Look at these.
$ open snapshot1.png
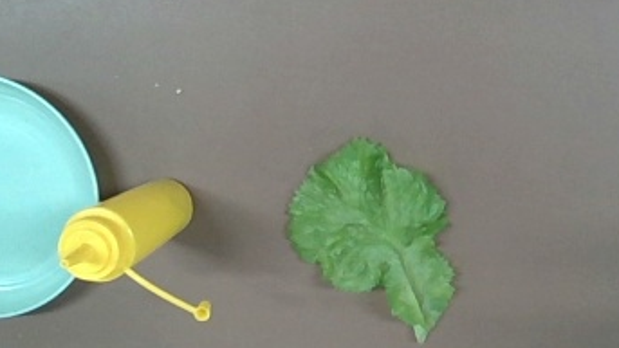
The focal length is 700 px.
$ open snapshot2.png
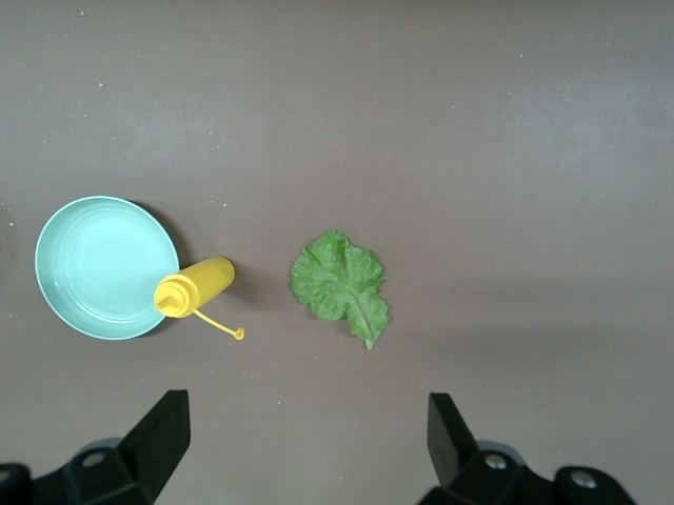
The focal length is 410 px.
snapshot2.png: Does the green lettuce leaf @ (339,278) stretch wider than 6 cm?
yes
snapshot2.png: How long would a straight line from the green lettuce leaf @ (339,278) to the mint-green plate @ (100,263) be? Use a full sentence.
The distance separating the green lettuce leaf @ (339,278) and the mint-green plate @ (100,263) is roughly 33.5 cm.
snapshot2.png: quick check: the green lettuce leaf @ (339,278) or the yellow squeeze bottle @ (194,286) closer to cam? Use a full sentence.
Comparing the green lettuce leaf @ (339,278) and the yellow squeeze bottle @ (194,286), the smaller distance from the camera belongs to the yellow squeeze bottle.
